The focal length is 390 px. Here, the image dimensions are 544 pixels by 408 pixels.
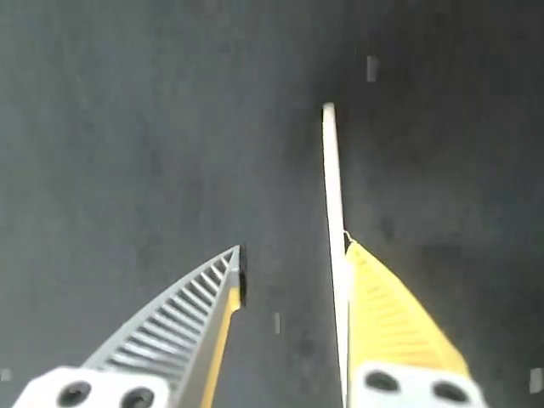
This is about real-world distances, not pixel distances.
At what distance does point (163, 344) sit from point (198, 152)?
11.1cm

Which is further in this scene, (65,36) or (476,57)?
(65,36)

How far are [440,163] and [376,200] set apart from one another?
28 millimetres

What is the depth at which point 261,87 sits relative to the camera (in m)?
0.17

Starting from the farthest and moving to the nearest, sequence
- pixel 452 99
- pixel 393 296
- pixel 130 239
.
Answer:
pixel 130 239
pixel 452 99
pixel 393 296

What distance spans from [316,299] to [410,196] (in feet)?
0.21

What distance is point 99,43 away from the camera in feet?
0.62

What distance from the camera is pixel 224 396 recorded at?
0.21 metres

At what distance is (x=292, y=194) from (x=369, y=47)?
6.7 cm

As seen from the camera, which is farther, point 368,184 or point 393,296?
point 368,184

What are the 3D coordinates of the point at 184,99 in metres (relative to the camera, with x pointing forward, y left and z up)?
(0.181, 0.036, 0.046)

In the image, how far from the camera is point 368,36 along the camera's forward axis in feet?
0.49

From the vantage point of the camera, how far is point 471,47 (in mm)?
140

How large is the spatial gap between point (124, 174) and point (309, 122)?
10.1 cm

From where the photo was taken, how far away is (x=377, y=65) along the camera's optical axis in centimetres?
15.1

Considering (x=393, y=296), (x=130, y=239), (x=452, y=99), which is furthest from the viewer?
(x=130, y=239)

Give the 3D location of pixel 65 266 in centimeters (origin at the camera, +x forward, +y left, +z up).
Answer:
(22.9, 11.6, -4.0)

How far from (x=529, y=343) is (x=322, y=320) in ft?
0.27

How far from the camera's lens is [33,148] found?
0.720 ft

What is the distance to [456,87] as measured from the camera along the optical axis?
0.14 metres

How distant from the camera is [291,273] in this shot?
180 mm

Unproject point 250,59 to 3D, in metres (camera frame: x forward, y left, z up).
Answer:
(0.168, 0.005, 0.060)
